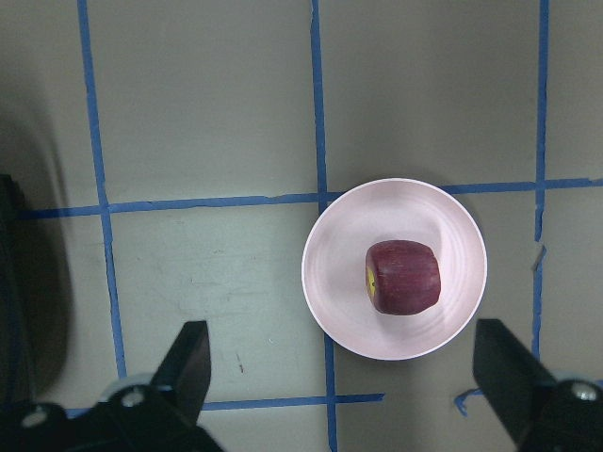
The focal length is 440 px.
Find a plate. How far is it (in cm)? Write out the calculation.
Location: (386, 209)
Opposite edges: (301, 269), (486, 269)
Apparent size = 486 − 301 = 185 px
True size ≈ 19.6 cm
Depth = focal length × true size ÷ apparent size = 440 × 19.6 ÷ 185 = 46.6 cm
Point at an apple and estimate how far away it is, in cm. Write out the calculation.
Location: (402, 270)
Opposite edges: (403, 240), (403, 314)
Apparent size = 314 − 240 = 74 px
True size ≈ 7.2 cm
Depth = focal length × true size ÷ apparent size = 440 × 7.2 ÷ 74 = 42.8 cm
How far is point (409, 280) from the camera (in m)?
0.41
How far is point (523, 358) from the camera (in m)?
0.12
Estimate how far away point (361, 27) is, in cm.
45.8
